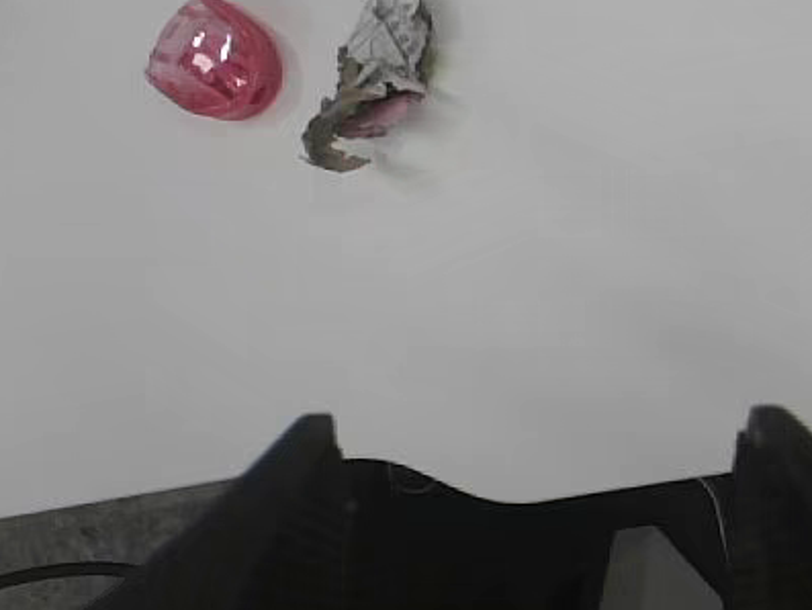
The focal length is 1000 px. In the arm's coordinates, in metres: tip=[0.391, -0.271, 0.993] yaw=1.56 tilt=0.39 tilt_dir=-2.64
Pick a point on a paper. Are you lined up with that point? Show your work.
Paper: pixel (381, 62)
Where the gripper would land: (648, 251)
Gap right in the picture ≈ -0.088 m
Gap up in the picture ≈ 0.062 m
Picture right, in the arm's axes = (cos(yaw), sin(yaw)) = (cos(1.56), sin(1.56)) = (0.011, 1.000)
Picture up, in the arm's axes = (-sin(yaw), cos(yaw)) = (-1.000, 0.011)
Move = gap right * picture right + gap up * picture up = -0.088 * (0.011, 1.000) + 0.062 * (-1.000, 0.011) = (-0.063, -0.087) m
New position = tip + move = (0.391, -0.271) + (-0.063, -0.087) = (0.328, -0.358) m
Distance to move = sqrt((-0.063)^2 + (-0.087)^2) = 0.107 m
Lined up (within 0.02 m)? 0.107 >= 0.02, so no
